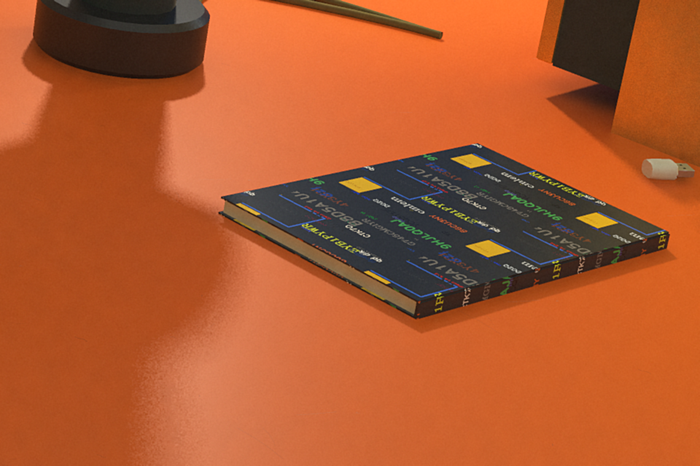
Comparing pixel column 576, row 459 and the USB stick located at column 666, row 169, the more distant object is the USB stick located at column 666, row 169.
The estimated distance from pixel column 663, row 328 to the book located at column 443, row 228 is 0.4 ft.
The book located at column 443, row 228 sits 4.1 ft from the camera.
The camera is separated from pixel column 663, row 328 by 3.9 ft.
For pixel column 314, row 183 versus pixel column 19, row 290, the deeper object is pixel column 314, row 183.
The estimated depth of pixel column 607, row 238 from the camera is 4.1 ft.
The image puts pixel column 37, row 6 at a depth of 4.7 ft.
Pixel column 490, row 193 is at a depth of 4.3 ft.
